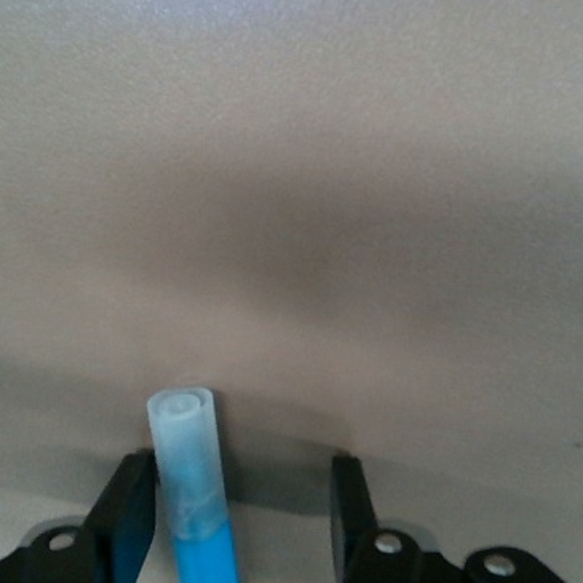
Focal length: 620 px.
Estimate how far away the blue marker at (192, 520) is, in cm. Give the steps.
Physical size ≈ 1.5 cm
Endpoints: (168, 524), (229, 515)
Size in pixels = √((229 − 168)² + (524 − 515)²) = 62 px
Distance from the camera = focal length × physical size ÷ size in pixels = 620 × 1.5 ÷ 62 = 15.0 cm
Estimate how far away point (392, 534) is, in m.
0.116
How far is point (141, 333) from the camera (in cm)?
14.6
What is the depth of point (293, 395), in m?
0.151
